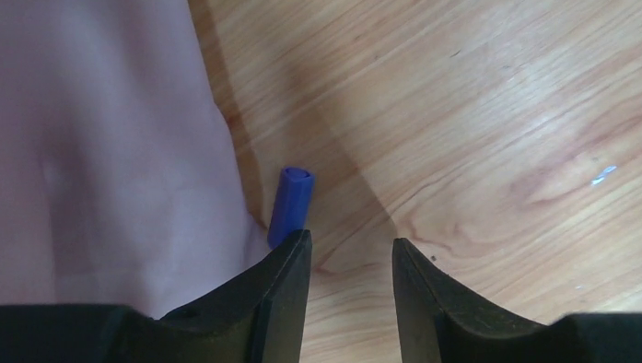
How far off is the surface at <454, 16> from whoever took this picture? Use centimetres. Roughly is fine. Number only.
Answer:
12
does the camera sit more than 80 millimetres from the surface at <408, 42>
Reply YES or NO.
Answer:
YES
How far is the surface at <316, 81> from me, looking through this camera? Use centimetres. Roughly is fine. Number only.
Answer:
14
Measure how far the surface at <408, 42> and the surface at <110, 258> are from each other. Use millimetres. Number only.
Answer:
135
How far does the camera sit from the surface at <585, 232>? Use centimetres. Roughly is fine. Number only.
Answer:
14
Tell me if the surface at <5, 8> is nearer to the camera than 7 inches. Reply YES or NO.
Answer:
YES
